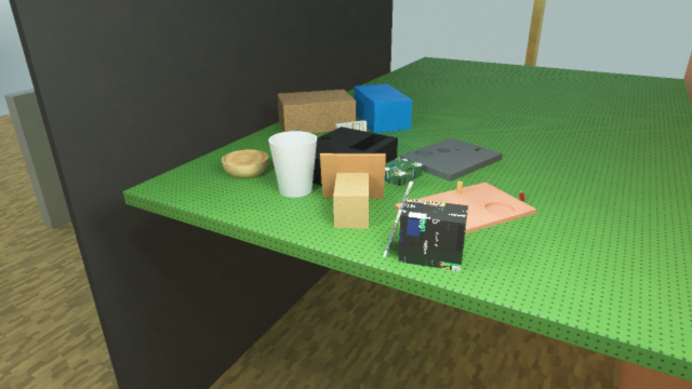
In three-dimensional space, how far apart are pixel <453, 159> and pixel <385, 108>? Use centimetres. 27.9cm.
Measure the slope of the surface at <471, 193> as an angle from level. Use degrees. 0°.
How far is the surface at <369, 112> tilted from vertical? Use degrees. 0°.
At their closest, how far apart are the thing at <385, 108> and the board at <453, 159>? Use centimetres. 14.2cm.
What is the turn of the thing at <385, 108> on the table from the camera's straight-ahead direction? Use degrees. 15°.
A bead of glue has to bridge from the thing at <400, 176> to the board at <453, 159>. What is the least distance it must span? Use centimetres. 2.0cm.
